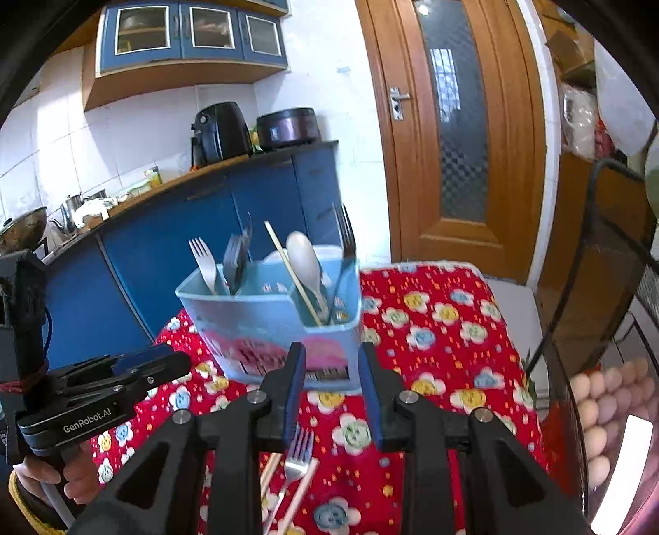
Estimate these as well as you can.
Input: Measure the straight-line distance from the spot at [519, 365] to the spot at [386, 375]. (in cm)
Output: 26.1 centimeters
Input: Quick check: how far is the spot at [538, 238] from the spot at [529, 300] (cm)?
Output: 34.1 centimeters
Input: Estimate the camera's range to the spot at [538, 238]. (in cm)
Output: 97.7 centimeters
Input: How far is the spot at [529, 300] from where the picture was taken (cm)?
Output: 105.2 centimeters
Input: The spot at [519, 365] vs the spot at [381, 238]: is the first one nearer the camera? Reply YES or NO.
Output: YES
